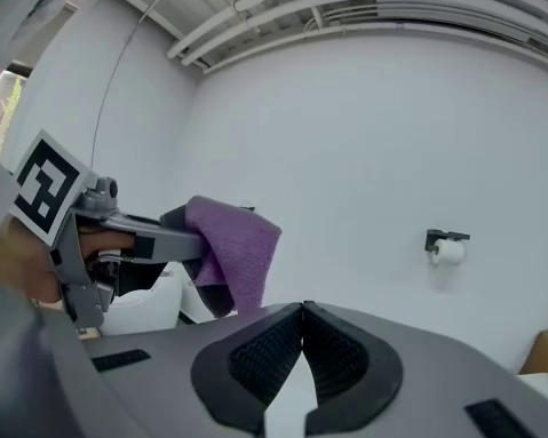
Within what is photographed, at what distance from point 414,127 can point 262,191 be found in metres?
0.922

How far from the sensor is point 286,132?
1.007 m

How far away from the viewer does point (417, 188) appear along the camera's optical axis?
2.045 feet

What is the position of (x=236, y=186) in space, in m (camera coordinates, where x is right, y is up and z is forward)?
(-0.258, 0.216, 1.169)

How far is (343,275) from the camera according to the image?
0.771 metres

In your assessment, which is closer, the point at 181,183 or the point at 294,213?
the point at 294,213

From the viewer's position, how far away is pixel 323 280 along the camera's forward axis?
2.695 feet

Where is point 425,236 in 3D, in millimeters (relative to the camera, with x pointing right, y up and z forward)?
(667, -79, 592)

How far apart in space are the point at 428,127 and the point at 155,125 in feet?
7.014

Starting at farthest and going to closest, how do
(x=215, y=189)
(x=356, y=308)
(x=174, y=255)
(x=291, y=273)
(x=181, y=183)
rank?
1. (x=181, y=183)
2. (x=215, y=189)
3. (x=291, y=273)
4. (x=356, y=308)
5. (x=174, y=255)

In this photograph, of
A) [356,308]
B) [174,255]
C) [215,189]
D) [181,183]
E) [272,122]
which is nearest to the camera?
[174,255]

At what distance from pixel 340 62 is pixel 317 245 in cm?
120.7

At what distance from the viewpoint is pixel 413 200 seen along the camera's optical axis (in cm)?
62.9

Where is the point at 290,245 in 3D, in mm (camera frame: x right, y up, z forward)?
(86, -144, 932)

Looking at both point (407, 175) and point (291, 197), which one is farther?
point (291, 197)

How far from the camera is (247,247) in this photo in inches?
5.94

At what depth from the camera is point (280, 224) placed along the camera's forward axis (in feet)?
3.183

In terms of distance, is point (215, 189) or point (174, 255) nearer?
point (174, 255)

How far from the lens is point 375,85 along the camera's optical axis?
2.423 ft

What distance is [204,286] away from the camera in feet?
0.577

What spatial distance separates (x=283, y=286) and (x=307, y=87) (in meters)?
1.260

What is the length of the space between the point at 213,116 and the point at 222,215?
5.360 ft

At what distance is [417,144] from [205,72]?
2.130 metres
